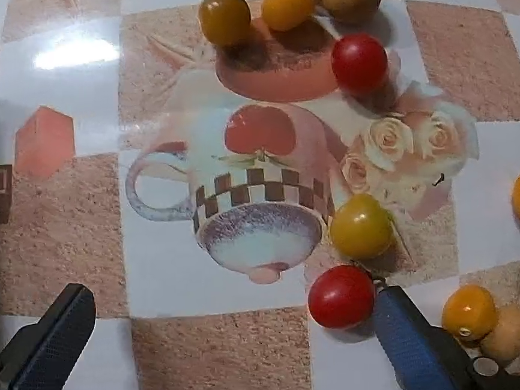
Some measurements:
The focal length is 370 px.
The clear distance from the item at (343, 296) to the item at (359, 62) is 2.5 inches.
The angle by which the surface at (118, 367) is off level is 0°.
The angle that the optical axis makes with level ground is 82°.
